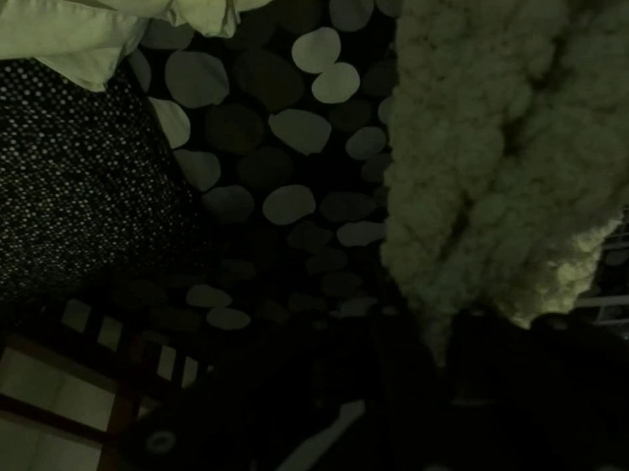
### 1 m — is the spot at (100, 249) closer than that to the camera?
yes

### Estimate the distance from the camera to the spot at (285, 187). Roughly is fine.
0.73 m

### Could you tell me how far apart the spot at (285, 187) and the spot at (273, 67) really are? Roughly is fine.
0.20 m

